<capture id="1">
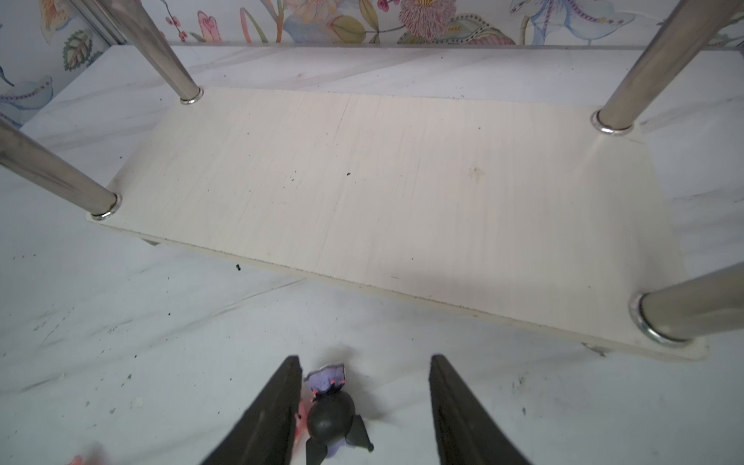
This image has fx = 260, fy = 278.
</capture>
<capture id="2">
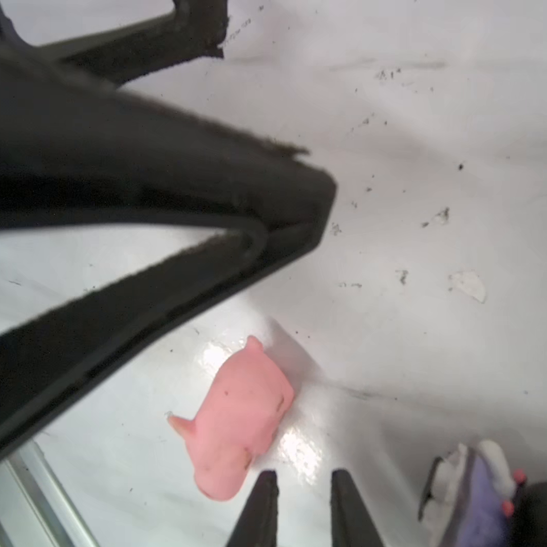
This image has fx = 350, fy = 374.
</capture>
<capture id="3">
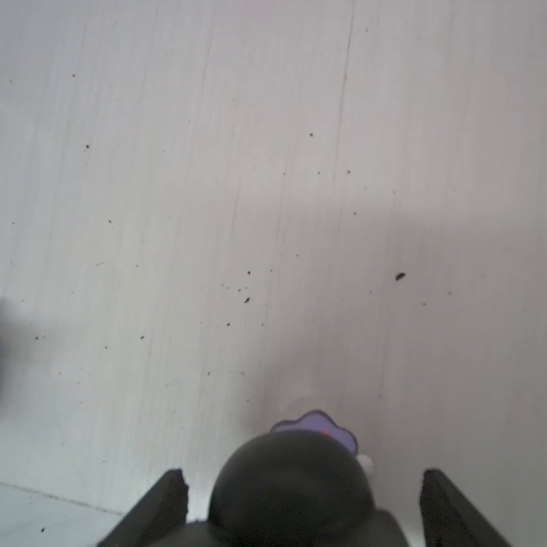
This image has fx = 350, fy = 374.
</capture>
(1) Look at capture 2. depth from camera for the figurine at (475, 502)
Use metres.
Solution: 0.091 m
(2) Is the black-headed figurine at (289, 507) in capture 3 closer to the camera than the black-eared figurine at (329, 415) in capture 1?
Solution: yes
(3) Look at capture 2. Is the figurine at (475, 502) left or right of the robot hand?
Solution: right
